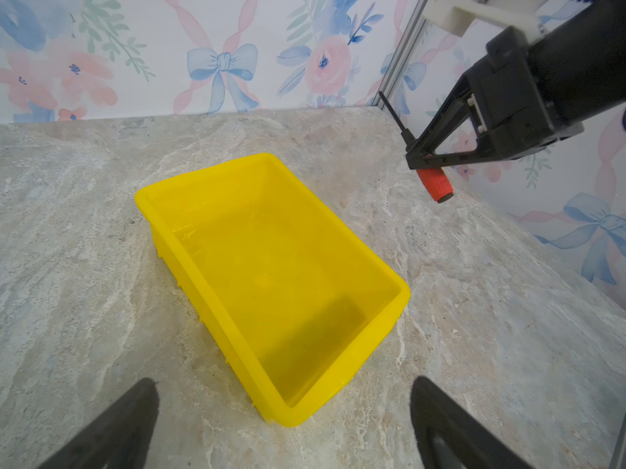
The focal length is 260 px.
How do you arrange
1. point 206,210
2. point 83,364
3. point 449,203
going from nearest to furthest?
point 83,364 → point 206,210 → point 449,203

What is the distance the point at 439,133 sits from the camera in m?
0.240

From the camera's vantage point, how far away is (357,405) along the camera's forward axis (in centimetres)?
26.1

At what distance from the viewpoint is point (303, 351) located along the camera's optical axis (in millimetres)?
273

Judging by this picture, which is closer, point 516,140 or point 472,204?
point 516,140

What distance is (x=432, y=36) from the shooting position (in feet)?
2.327

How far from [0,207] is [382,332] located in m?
0.425

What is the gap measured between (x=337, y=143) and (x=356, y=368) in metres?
0.470

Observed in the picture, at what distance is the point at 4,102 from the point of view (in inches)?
13.03

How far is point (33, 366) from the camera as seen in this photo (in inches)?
7.50

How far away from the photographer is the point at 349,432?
244 mm

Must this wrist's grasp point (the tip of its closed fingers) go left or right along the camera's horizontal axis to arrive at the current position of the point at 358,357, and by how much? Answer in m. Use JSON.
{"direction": "right", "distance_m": 0.047}

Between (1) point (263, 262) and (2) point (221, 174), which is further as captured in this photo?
(1) point (263, 262)

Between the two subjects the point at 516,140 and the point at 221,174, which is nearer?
the point at 516,140

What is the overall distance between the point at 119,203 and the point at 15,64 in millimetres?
237

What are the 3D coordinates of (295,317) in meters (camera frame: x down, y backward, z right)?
(0.087, -0.293, -0.021)

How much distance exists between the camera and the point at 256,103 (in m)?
0.591

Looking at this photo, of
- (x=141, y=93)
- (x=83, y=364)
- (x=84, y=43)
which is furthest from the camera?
(x=141, y=93)

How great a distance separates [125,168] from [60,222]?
0.110 m

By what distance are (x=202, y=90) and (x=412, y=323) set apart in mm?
524

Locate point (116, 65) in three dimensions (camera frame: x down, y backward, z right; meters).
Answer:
(-0.250, -0.387, -0.311)

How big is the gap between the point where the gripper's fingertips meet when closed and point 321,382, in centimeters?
11.1

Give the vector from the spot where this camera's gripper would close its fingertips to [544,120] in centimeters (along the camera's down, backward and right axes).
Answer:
(-11.6, -8.1, 14.7)

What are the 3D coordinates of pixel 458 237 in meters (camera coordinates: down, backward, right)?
(0.006, -0.498, 0.255)

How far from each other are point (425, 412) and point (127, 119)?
532mm

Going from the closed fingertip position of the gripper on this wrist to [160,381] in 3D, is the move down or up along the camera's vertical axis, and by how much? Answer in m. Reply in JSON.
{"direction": "down", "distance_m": 0.069}

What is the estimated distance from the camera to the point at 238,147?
46.3cm
